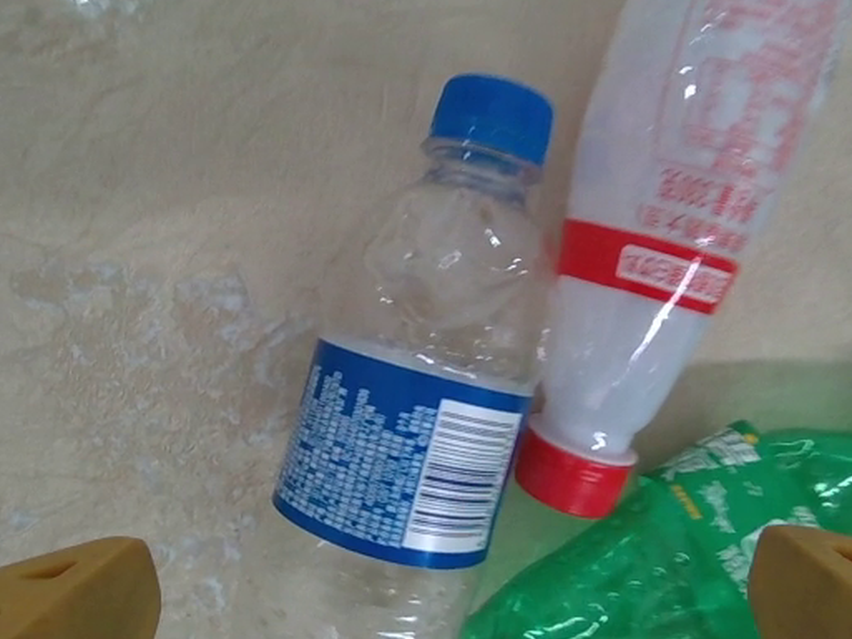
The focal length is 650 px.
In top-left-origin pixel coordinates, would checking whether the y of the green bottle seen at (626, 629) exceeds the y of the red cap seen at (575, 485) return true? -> yes
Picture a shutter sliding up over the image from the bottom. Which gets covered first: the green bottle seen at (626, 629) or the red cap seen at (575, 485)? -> the green bottle
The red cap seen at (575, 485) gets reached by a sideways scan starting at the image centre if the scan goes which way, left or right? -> right
